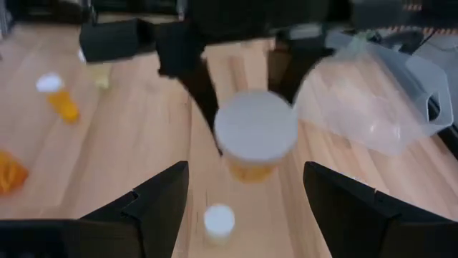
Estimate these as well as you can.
With respect to the fingers, the bottle near (50, 83) is located on the left.
Measured left/right from the fingertips, the white cap near (256, 119) sits 0.6 cm to the right.
Depth-wise, along the approach, the white cap near (256, 119) lies in front of the fingers by 3.1 cm.
